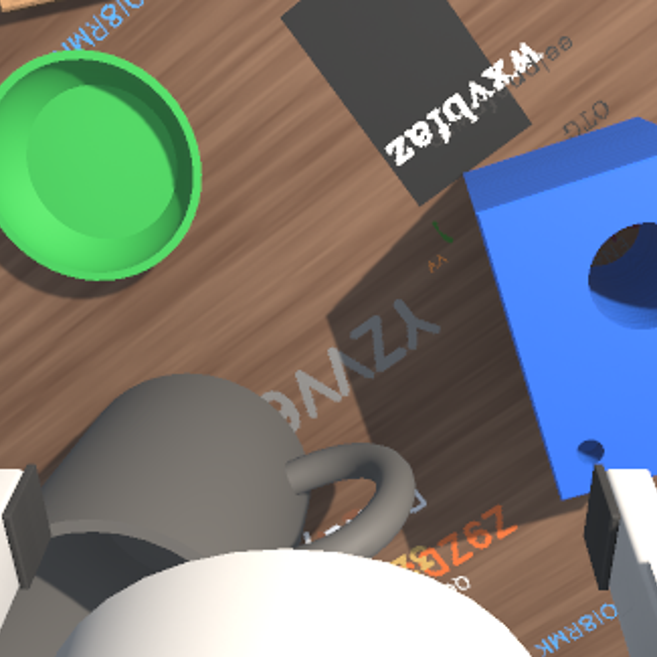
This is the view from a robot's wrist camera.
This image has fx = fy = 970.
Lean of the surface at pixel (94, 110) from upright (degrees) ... 90 deg
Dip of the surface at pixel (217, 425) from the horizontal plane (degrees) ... 90 deg
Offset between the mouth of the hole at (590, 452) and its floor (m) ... 0.007 meters
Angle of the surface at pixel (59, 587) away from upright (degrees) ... 0 deg
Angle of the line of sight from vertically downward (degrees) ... 18 deg
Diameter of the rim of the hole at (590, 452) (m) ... 0.006 meters
